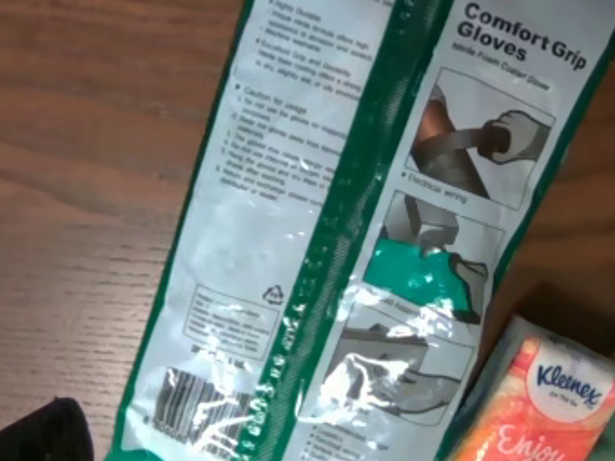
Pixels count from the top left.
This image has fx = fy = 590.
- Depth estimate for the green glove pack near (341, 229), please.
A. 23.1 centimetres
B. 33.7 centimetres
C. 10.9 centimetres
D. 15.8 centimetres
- A. 23.1 centimetres
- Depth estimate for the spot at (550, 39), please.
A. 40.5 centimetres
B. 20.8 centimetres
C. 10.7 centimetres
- B. 20.8 centimetres
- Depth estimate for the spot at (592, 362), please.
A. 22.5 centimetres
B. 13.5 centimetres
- A. 22.5 centimetres
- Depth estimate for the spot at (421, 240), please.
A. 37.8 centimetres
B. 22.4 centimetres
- B. 22.4 centimetres
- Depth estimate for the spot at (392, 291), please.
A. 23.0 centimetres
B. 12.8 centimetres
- A. 23.0 centimetres
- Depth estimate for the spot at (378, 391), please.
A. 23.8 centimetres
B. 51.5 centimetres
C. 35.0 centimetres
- A. 23.8 centimetres
